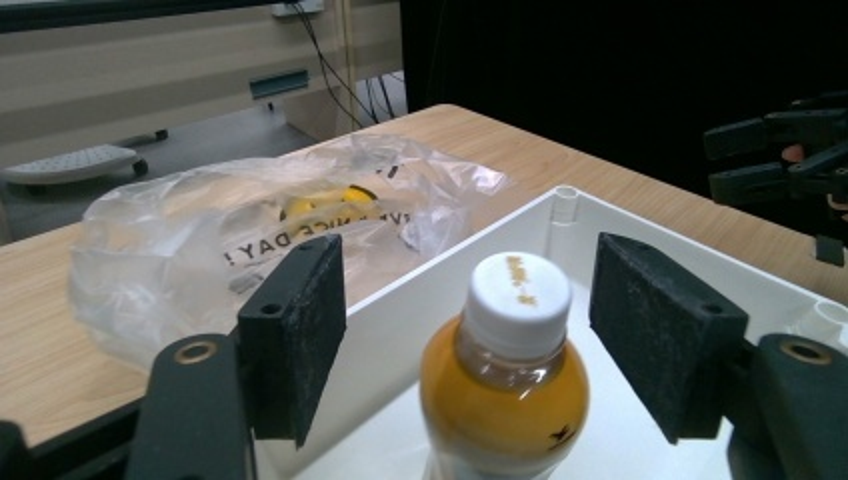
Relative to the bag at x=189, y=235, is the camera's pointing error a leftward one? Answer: no
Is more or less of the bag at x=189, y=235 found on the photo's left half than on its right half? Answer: more
